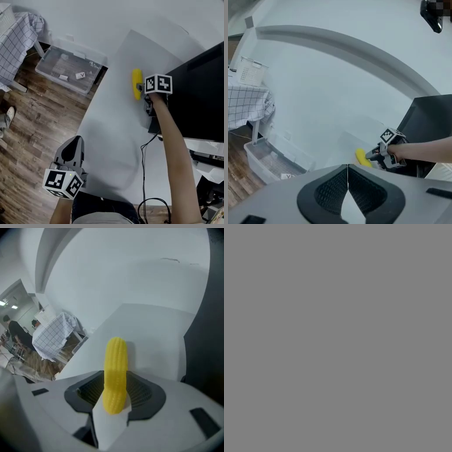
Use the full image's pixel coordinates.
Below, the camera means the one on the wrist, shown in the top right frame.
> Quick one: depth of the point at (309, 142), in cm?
Around 86.2 cm
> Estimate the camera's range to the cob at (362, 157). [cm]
Around 40.4 cm
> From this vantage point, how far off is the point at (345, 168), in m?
Around 0.090 m
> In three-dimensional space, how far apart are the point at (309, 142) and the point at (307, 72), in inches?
Around 27.6 in
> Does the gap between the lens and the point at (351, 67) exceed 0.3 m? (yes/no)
Yes
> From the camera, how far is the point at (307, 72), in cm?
Around 83.5 cm
